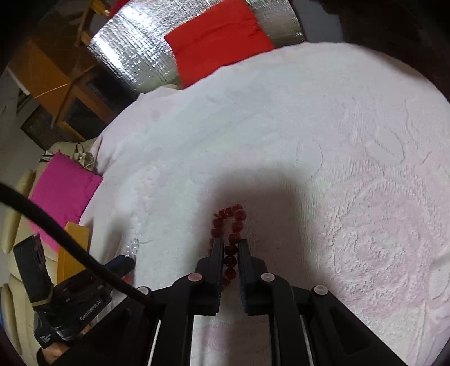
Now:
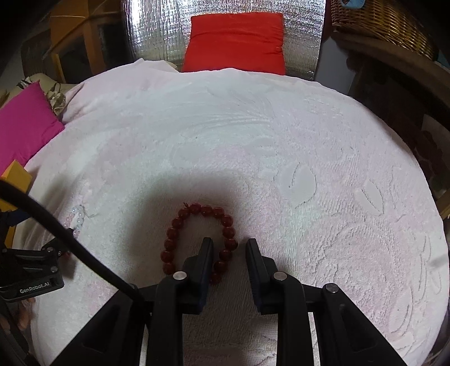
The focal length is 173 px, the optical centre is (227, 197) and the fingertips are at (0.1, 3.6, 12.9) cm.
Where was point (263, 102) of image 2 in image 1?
[257, 90]
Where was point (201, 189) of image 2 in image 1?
[220, 195]
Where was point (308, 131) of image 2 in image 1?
[305, 101]
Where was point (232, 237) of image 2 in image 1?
[240, 231]
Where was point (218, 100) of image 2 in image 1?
[218, 105]
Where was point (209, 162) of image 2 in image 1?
[221, 168]
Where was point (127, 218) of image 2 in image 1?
[172, 237]
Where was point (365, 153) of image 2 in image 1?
[370, 99]
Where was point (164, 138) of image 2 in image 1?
[183, 160]
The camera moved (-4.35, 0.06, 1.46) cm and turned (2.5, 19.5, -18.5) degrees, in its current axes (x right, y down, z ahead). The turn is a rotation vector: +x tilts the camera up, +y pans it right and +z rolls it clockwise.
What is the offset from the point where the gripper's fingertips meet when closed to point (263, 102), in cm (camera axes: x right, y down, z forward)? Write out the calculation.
Same point in image 1: (257, 90)
Lens distortion: too large to triangulate
Depth ≈ 25.9 cm
Right of the camera ≈ 6.2 cm
Down from the camera ≈ -16.2 cm
From the fingertips = (right, down, depth) − fingertips = (6.2, -16.2, 25.9) − (0.1, 3.6, 12.9) = (6.1, -19.8, 13.0) cm
Between the fingers? no
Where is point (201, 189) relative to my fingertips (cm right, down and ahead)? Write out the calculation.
Same point in image 1: (220, 195)
Lens distortion: small
With the camera's turn undone = (220, 195) rotated by (-2.5, -19.5, 18.5) degrees = (159, 190)
Parallax in x = 159 − 201 = -42 px
Pixels from centre = 159 − 227 = -68 px
Depth = (focal length × move right − pixels from centre × move ahead) / parallax = (173 × (-4.35) − (-68) × 1.46) / (-42) = (-752.55 − (-99.28)) / (-42) = -653.27 / (-42) = 15.6 cm
Right of the camera = (x − centre x) × depth / focal length = (201 − 227) × 15.6 / 173 = -2.3 cm
Down from the camera = (y − centre y) × depth / focal length = (189 − 197) × 15.6 / 173 = -0.7 cm
From the fingertips = (right, down, depth) − fingertips = (-2.3, -0.7, 15.6) − (0.1, 3.6, 12.9) = (-2.4, -4.3, 2.7) cm
Between the fingers? no
